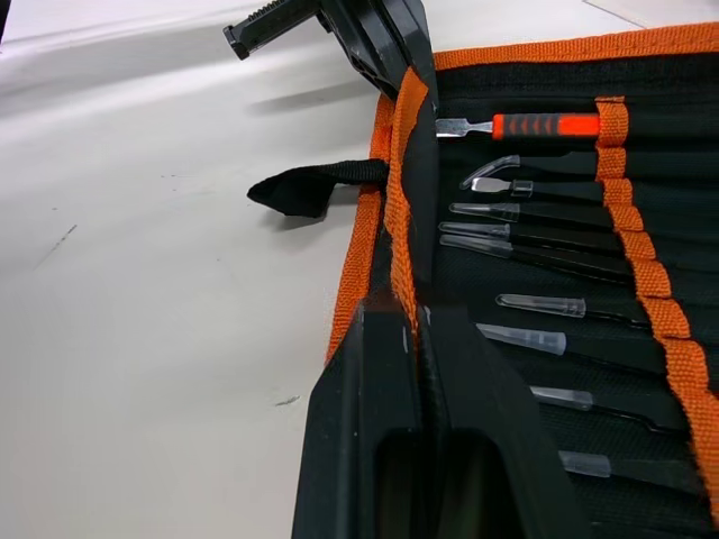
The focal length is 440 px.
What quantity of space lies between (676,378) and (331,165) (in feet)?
0.419

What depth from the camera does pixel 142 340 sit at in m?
0.133

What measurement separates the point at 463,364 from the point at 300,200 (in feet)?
0.379

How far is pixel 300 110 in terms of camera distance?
0.725 ft

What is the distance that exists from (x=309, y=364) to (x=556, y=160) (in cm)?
11.7

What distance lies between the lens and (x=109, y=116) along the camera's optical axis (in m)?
0.225

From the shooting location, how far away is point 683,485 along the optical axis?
100 mm

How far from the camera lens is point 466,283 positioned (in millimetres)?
139

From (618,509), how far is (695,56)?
0.166 meters

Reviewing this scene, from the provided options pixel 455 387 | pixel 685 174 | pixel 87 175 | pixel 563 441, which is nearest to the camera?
pixel 455 387

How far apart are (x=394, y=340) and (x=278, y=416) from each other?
6.0 cm

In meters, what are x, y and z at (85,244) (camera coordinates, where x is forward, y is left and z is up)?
(0.162, 0.101, 0.008)

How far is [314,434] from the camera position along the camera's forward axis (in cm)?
6.1

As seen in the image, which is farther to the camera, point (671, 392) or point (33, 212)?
point (33, 212)

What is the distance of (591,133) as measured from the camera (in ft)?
0.538

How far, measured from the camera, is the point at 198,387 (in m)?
0.122

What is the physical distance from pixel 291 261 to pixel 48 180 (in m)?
0.124

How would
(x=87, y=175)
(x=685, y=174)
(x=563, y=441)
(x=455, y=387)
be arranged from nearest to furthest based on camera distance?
1. (x=455, y=387)
2. (x=563, y=441)
3. (x=685, y=174)
4. (x=87, y=175)

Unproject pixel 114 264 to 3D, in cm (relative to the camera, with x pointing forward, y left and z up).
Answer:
(15.5, 8.7, 0.1)

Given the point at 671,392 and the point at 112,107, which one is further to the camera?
the point at 112,107

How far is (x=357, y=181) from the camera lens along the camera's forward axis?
0.553 ft

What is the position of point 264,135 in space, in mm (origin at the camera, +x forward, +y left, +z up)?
(207, 44, 61)

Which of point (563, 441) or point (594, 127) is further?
point (594, 127)
